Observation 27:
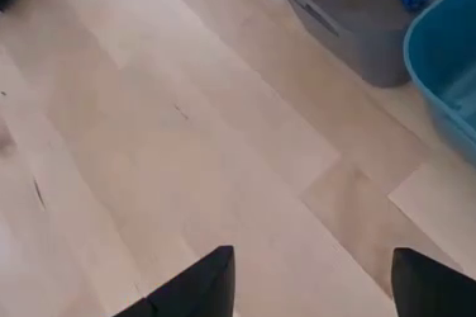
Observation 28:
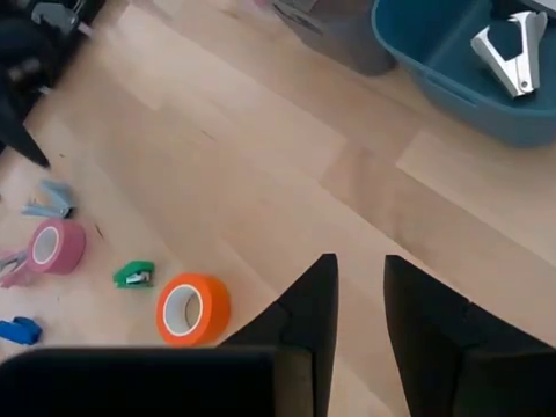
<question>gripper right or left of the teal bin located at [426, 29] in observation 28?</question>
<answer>Left</answer>
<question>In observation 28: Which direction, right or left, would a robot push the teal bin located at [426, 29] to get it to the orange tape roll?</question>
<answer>Left</answer>
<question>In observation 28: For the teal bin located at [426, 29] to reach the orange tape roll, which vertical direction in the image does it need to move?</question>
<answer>Down</answer>
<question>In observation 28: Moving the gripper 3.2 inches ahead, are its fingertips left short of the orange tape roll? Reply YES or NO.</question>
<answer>YES</answer>
